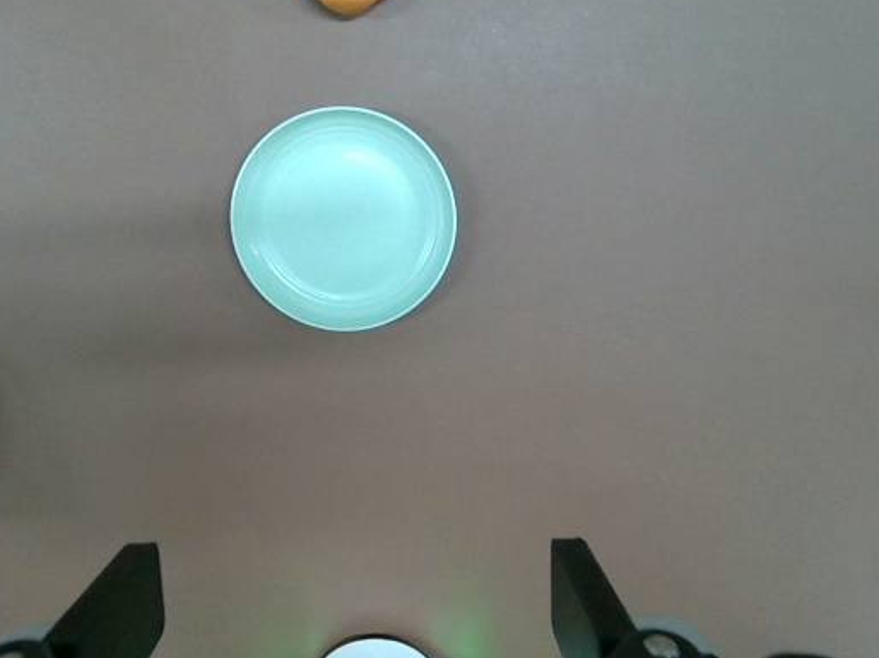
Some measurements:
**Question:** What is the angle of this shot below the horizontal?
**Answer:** 71°

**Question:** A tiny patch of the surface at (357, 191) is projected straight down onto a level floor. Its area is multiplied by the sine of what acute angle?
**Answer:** 90°

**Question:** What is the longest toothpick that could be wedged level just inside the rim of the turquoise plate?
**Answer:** 18.3 cm

